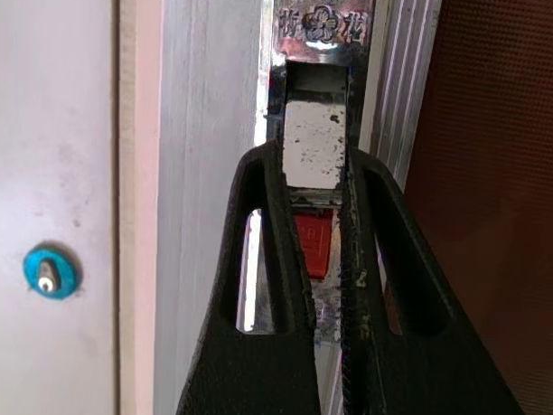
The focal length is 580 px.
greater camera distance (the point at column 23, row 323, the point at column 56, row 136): point at column 23, row 323
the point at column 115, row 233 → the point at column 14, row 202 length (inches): 4
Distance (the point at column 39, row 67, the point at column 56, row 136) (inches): 2
